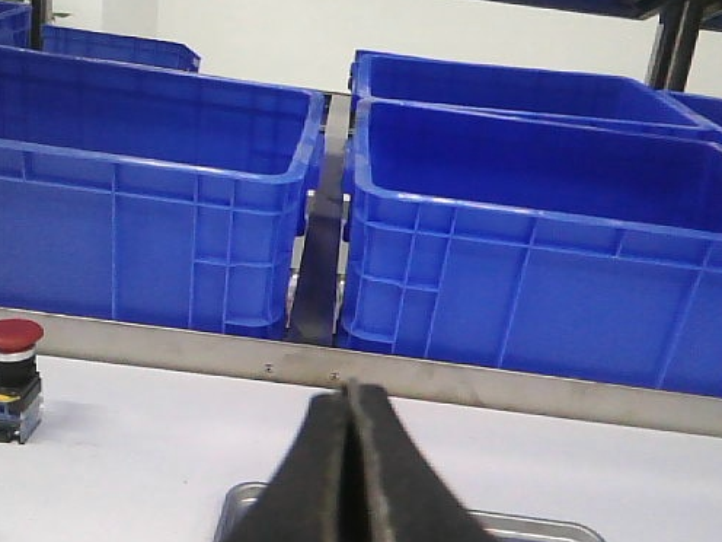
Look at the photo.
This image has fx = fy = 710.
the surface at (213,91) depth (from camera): 80.8 cm
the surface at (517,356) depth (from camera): 61.1 cm
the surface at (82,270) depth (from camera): 58.2 cm
